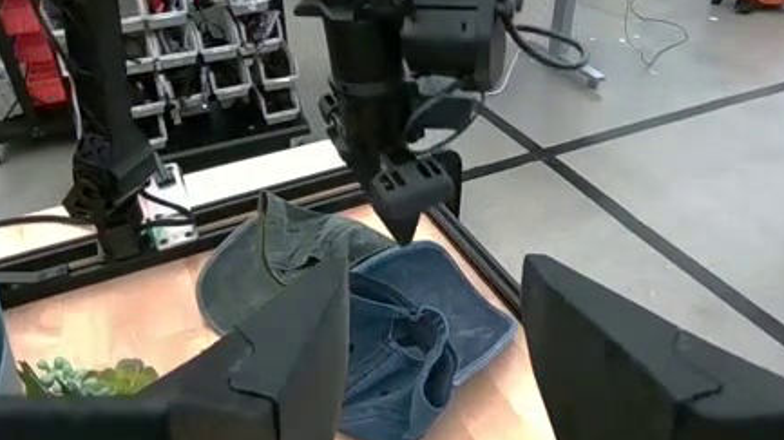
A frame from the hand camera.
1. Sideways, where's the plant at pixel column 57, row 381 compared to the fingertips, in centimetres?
25.1 cm to the left
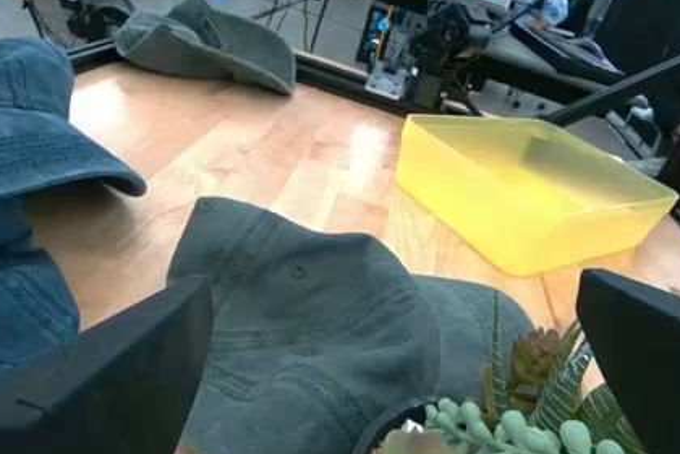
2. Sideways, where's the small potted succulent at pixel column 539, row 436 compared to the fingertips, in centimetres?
4.6 cm to the right
